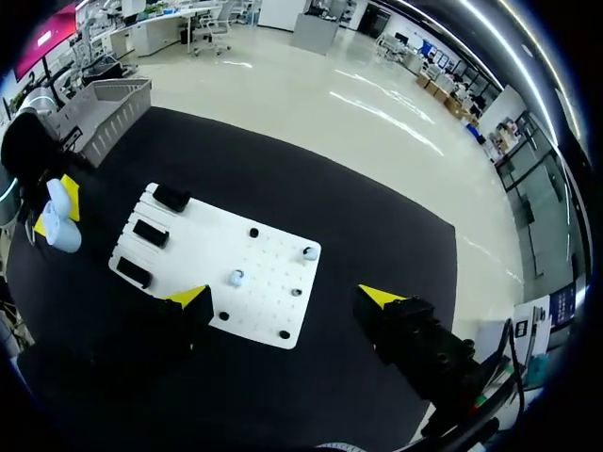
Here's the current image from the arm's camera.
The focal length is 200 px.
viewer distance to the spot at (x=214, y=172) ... 31.0 cm
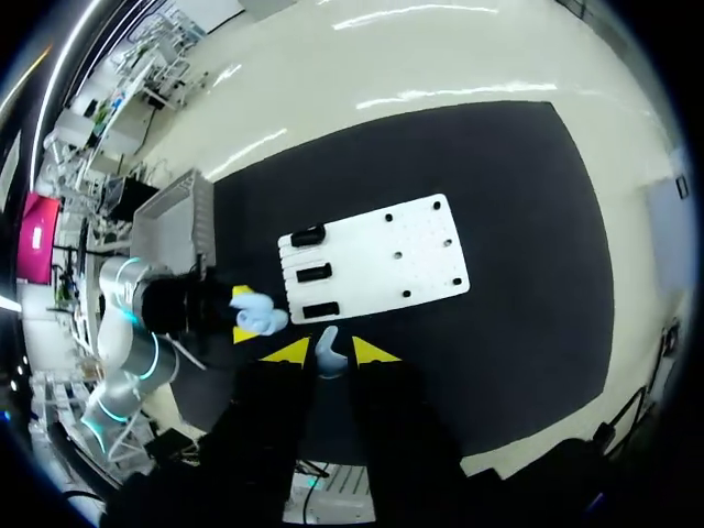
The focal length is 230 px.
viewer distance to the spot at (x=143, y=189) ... 144.4 cm
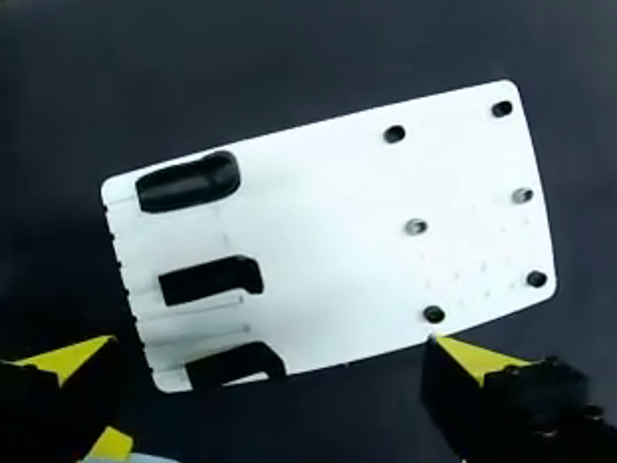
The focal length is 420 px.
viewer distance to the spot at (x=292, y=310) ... 27.0 cm
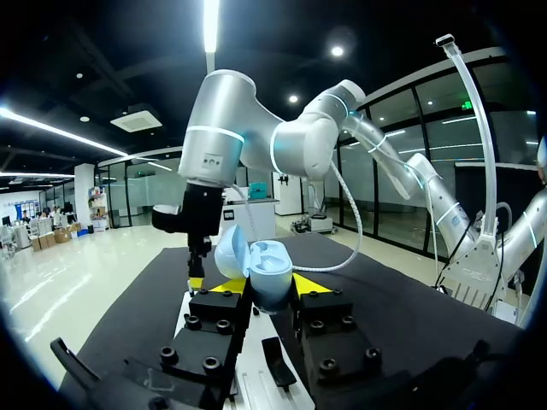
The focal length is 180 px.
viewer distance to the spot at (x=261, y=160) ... 28.9 cm
